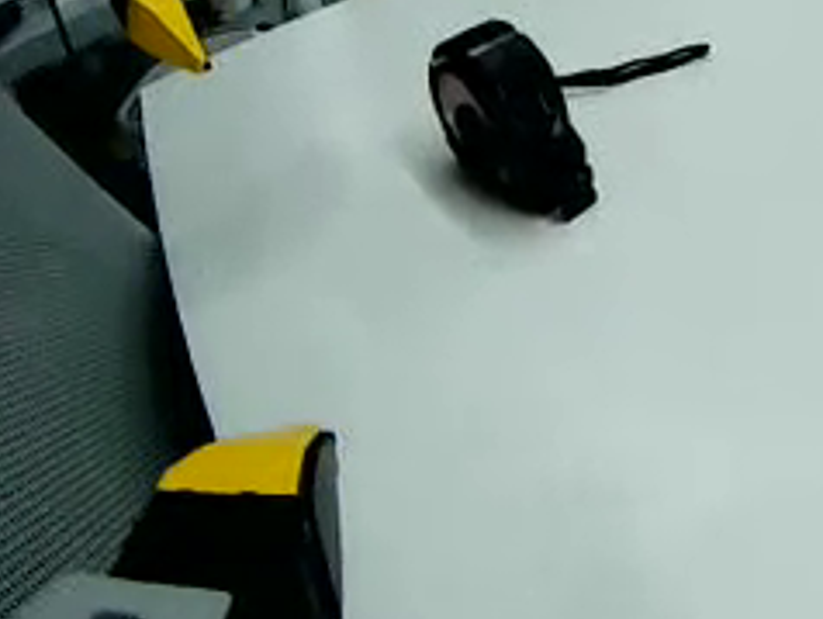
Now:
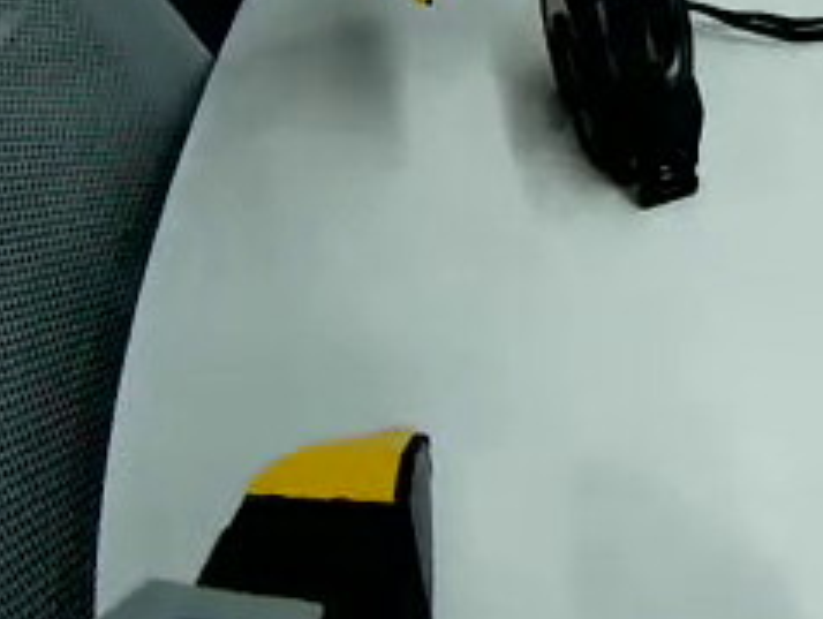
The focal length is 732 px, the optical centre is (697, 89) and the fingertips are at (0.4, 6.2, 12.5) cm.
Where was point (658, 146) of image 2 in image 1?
[565, 174]
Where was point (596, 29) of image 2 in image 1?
[501, 106]
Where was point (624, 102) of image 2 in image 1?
[536, 149]
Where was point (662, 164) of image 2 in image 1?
[570, 186]
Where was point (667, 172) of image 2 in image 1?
[575, 190]
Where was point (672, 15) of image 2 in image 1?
[551, 82]
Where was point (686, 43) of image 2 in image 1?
[560, 100]
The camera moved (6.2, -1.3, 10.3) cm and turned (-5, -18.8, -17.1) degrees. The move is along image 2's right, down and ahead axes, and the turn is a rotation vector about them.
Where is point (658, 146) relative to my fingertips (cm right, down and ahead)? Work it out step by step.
In image 1: (565, 174)
Lens distortion: small
Without the rotation = (565, 174) rotated by (5, 18.8, 17.1) degrees = (795, 103)
Disparity in x = 795 - 658 = 137 px
Pixels from centre = 795 - 697 = 98 px
Depth = (focal length * move right - pixels from centre * move ahead) / disparity = (732 * 6.2 - 98 * 10.3) / 137 = (4538.4 - 1009.4) / 137 = 3529 / 137 = 25.8 cm
Right of the camera = (x - centre x) * depth / focal length = (658 - 697) * 25.8 / 732 = -1.4 cm
Down from the camera = (y - centre y) * depth / focal length = (146 - 89) * 25.8 / 732 = 2.0 cm
Offset = (right, down, depth) - fingertips = (-1.4, 2.0, 25.8) - (0.4, 6.2, 12.5) = (-1.8, -4.2, 13.3) cm
Between the fingers? no
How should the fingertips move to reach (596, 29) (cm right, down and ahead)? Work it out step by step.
In image 1: (501, 106)
Lens distortion: small
Without the rotation = (501, 106) rotated by (5, 18.8, 17.1) degrees = (755, 21)
Disparity in x = 755 - 596 = 159 px
Pixels from centre = 755 - 697 = 58 px
Depth = (focal length * move right - pixels from centre * move ahead) / disparity = (732 * 6.2 - 58 * 10.3) / 159 = (4538.4 - 597.4) / 159 = 3941 / 159 = 24.8 cm
Right of the camera = (x - centre x) * depth / focal length = (596 - 697) * 24.8 / 732 = -3.4 cm
Down from the camera = (y - centre y) * depth / focal length = (29 - 89) * 24.8 / 732 = -2.0 cm
Offset = (right, down, depth) - fingertips = (-3.4, -2.0, 24.8) - (0.4, 6.2, 12.5) = (-3.8, -8.2, 12.3) cm
Between the fingers? no
